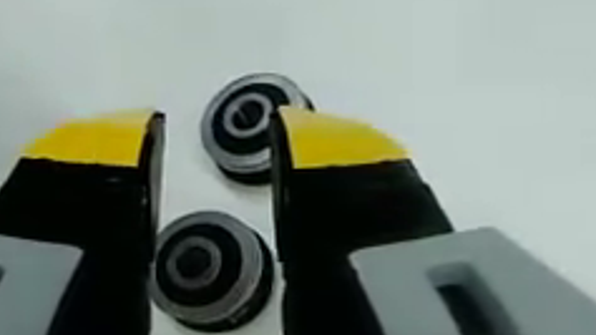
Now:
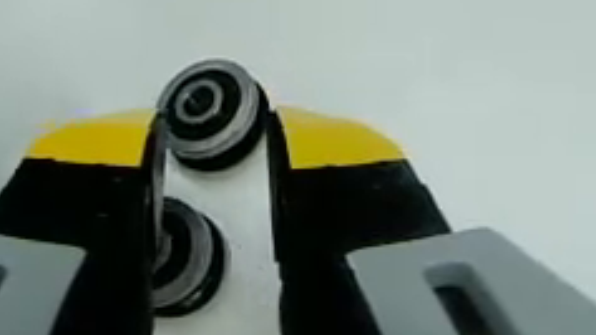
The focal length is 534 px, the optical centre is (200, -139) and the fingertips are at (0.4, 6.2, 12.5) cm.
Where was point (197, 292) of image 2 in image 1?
[246, 307]
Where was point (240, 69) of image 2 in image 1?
[290, 83]
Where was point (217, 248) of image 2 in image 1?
[267, 262]
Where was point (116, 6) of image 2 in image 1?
[136, 9]
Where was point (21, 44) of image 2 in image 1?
[47, 50]
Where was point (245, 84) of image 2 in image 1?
[294, 98]
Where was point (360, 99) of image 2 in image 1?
[379, 105]
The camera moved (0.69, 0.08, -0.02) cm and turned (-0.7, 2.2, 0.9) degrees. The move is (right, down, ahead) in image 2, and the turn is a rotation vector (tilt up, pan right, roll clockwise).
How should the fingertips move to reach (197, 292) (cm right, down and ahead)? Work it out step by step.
Same point in image 1: (246, 307)
Lens distortion: too large to triangulate
Estimated depth ≈ 12.8 cm
Right of the camera ≈ -0.1 cm
Down from the camera ≈ 13.6 cm
Offset = (right, down, depth) - fingertips = (-0.1, 13.6, 12.8) - (0.4, 6.2, 12.5) = (-0.5, 7.4, 0.3) cm
Is that point where the fingertips would close? no
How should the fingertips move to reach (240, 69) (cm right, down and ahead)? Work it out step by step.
Same point in image 1: (290, 83)
Lens distortion: too large to triangulate
Estimated depth ≈ 19.1 cm
Right of the camera ≈ 1.5 cm
Down from the camera ≈ 7.8 cm
Offset = (right, down, depth) - fingertips = (1.5, 7.8, 19.1) - (0.4, 6.2, 12.5) = (1.1, 1.6, 6.6) cm
Is that point where the fingertips would close? no
